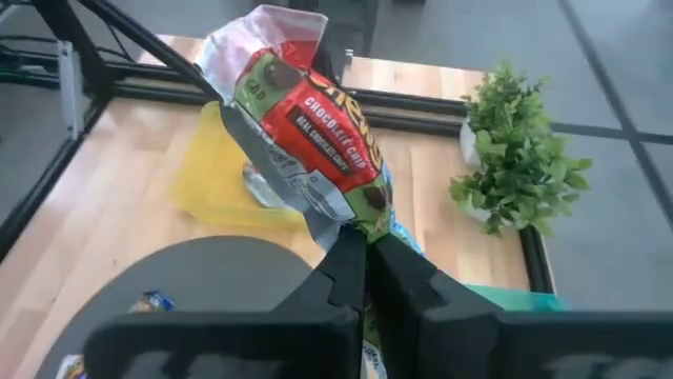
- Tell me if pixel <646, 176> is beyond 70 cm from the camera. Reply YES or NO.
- YES.
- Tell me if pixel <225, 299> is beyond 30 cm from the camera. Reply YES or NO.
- YES.
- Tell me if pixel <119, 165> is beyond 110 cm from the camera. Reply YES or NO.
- NO.
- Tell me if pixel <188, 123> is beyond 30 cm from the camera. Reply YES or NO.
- YES.
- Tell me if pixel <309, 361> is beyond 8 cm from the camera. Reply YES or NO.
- NO.
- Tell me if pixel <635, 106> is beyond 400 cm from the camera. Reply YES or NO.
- NO.
